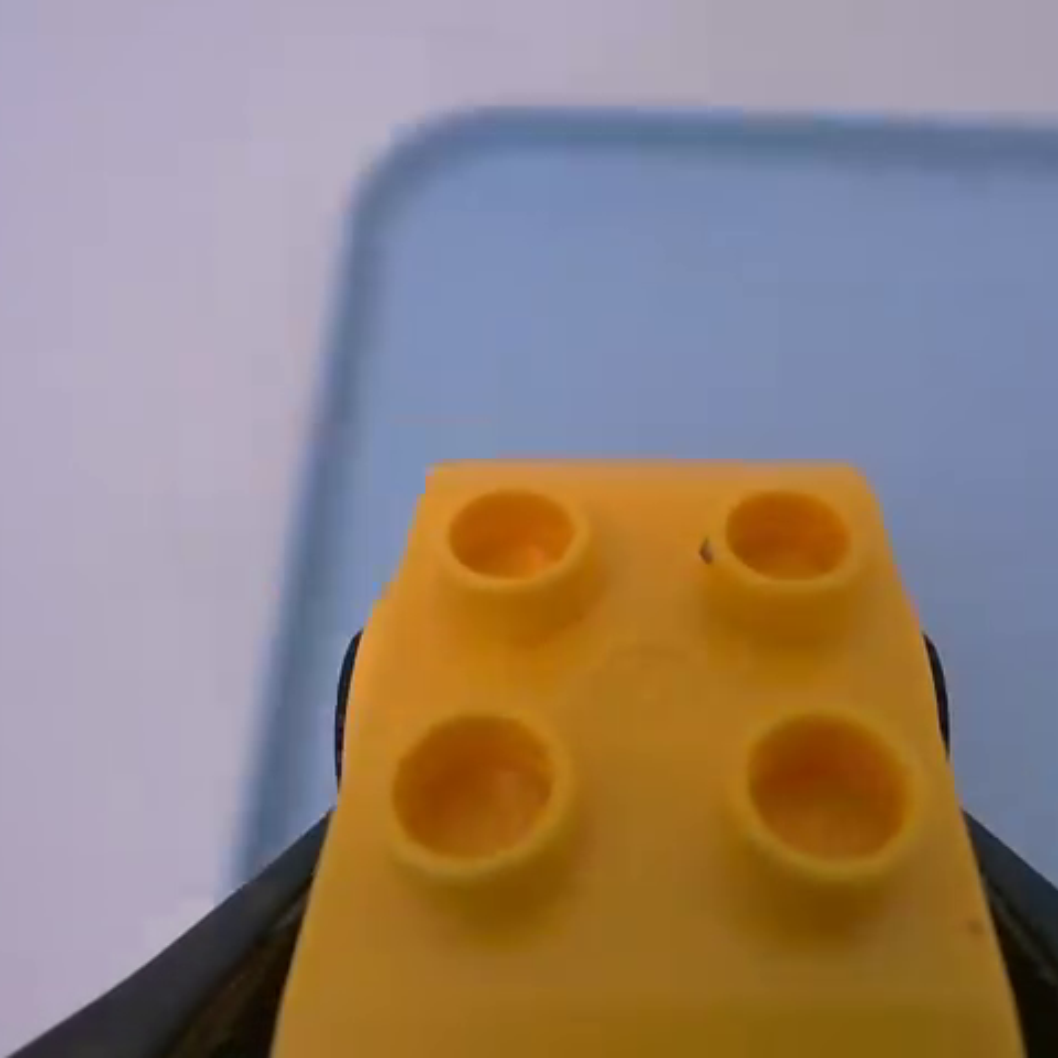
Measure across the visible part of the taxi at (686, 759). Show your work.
Physical size ≈ 4.5 cm
Endpoints: (344, 759), (948, 759)
Apparent size = 948 − 344 = 604 px
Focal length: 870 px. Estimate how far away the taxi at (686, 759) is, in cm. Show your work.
Distance from the camera = focal length × physical size ÷ apparent size = 870 × 4.5 ÷ 604 = 6.5 cm
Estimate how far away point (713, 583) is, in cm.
7.0
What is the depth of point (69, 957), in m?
0.162
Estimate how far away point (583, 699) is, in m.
0.066
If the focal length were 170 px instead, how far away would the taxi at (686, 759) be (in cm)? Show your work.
Distance from the camera = focal length × physical size ÷ apparent size = 170 × 4.5 ÷ 604 = 1.3 cm
